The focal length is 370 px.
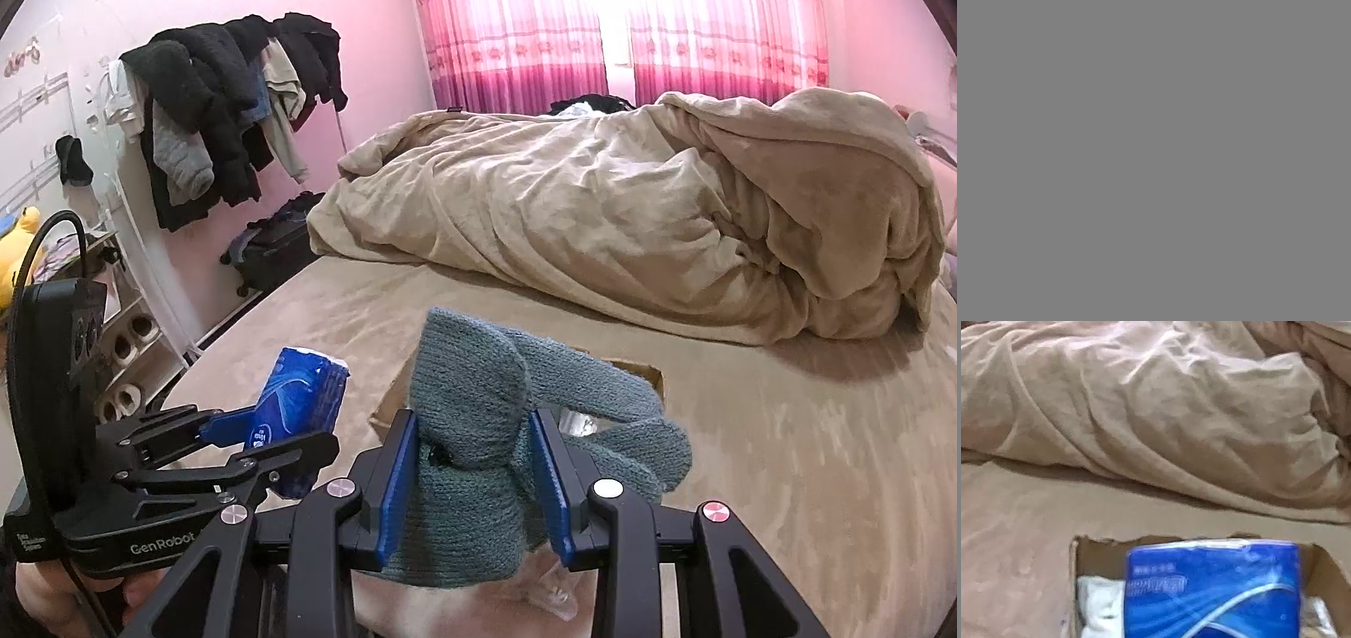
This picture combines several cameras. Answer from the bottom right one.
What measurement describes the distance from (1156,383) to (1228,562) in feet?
1.415

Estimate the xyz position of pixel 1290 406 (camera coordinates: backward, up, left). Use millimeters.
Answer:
(-478, 104, -176)

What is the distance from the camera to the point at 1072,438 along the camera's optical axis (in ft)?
1.639

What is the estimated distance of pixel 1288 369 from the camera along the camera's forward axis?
1.665ft

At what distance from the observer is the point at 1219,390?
1.633 feet

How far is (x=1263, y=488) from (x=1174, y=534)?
0.497 feet

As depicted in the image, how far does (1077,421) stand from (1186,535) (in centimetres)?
21.2

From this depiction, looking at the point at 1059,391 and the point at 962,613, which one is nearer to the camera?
the point at 962,613

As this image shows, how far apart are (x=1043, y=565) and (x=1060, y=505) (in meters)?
0.111

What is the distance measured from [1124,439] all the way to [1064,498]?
0.357 feet

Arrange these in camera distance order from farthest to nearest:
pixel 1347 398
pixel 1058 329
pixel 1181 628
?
1. pixel 1058 329
2. pixel 1347 398
3. pixel 1181 628

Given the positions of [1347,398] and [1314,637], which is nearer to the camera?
[1314,637]

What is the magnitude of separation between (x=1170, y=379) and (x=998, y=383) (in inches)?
9.54

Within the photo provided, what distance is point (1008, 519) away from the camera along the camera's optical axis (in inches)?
16.86

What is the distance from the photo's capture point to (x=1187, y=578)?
0.101 meters

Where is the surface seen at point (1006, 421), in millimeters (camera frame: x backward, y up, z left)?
(-497, 90, 211)

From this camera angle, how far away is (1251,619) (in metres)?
0.093

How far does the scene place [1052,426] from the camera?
0.495 meters

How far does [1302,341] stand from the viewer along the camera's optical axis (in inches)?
22.03

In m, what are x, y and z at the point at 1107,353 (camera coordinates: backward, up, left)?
(-0.537, 0.191, 0.076)

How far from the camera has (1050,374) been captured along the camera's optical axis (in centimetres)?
50.2

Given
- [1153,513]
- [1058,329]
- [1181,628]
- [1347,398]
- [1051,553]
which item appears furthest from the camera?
[1058,329]

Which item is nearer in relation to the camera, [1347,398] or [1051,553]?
[1051,553]
